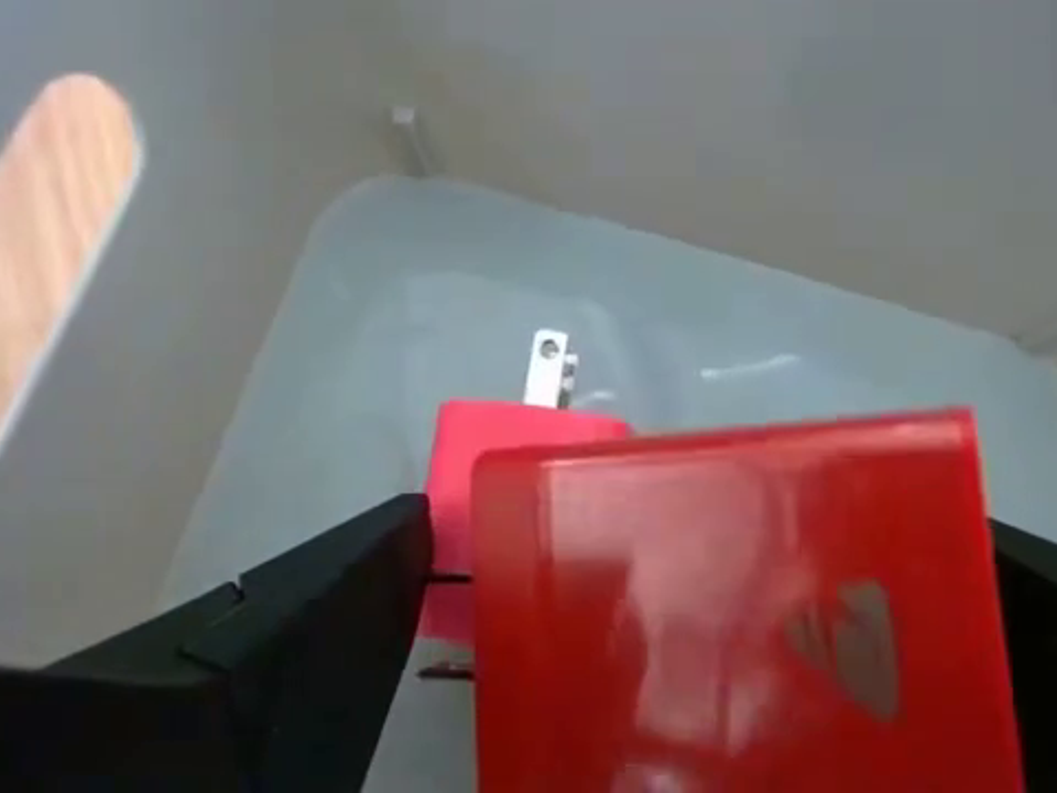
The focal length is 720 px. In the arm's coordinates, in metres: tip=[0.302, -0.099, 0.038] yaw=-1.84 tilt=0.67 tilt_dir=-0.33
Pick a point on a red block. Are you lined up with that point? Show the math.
Red block: pixel (738, 609)
Where the gripper would land if lowered vertically: (662, 522)
Gap right in the picture ~ 0.002 m
Gap up in the picture ~ -0.013 m
Picture right, in the arm's axes = (cos(yaw), sin(yaw)) = (cos(-1.84), sin(-1.84)) = (-0.266, -0.964)
Picture up, in the arm's axes = (-sin(yaw), cos(yaw)) = (0.964, -0.266)
Move = gap right * picture right + gap up * picture up = 0.002 * (-0.266, -0.964) + (-0.013) * (0.964, -0.266) = (-0.013, 0.002) m
Target = tip + move = (0.302, -0.099) + (-0.013, 0.002) = (0.289, -0.097) m
Length of the move = sqrt((-0.013)**2 + 0.002**2) = 0.013 m
Lined up (within 0.02 m)? 0.013 < 0.02, so yes
